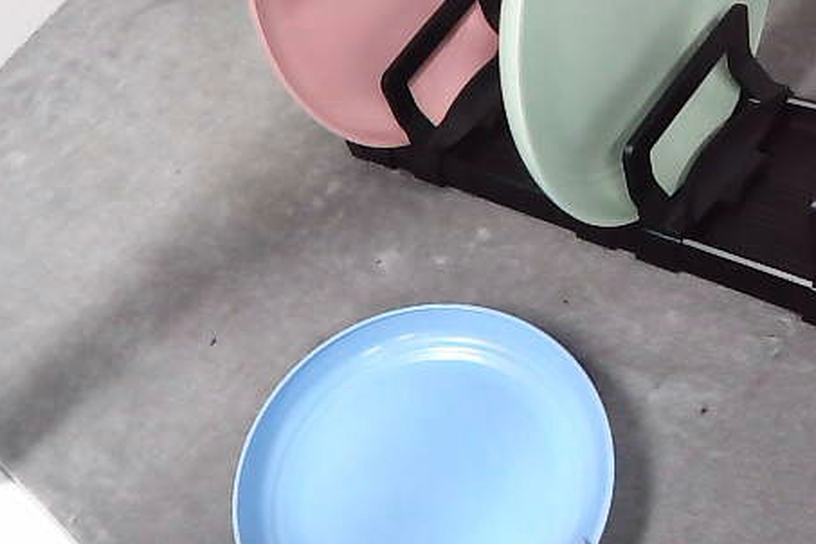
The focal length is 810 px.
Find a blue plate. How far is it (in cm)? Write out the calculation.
Position in the image: (424, 489)
Opposite edges: (235, 489), (611, 489)
Size in the image = 611 - 235 = 376 px
True size ~ 19.5 cm
Distance from the camera = focal length * true size / size in the image = 810 * 19.5 / 376 = 42.0 cm
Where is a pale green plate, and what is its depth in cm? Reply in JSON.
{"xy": [598, 29], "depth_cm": 38.6}
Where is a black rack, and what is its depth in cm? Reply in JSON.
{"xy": [775, 217], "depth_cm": 41.9}
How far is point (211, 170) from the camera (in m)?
0.635
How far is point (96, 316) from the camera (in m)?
0.605
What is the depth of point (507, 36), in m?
0.337
